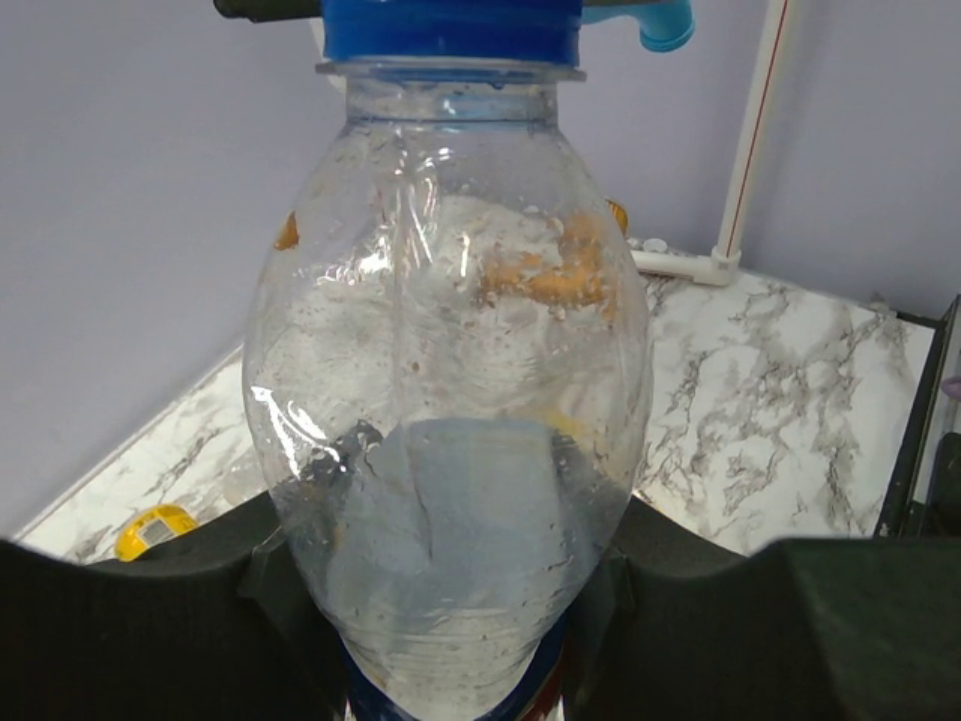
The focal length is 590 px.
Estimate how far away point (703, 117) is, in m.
0.69
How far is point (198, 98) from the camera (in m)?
0.62
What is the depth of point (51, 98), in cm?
51.2
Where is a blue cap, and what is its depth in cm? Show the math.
Location: (535, 30)
Opposite edges: (326, 33), (577, 33)
Size in the image = 577 - 326 = 251 px
True size ≈ 2.9 cm
Distance from the camera = focal length · true size / size in the image = 590 · 2.9 / 251 = 6.8 cm
